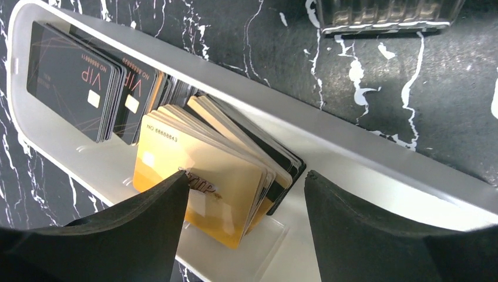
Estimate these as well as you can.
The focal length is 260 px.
* **left/right shift for the white tray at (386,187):** right 9.6 centimeters
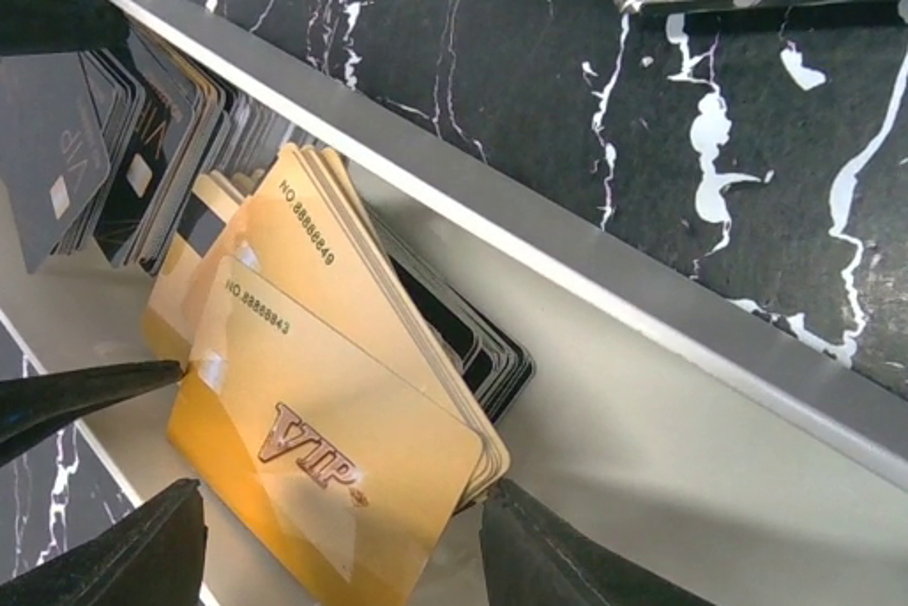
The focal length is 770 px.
* **left/right shift for the orange-yellow credit card at (336,460):** right 0.5 centimeters
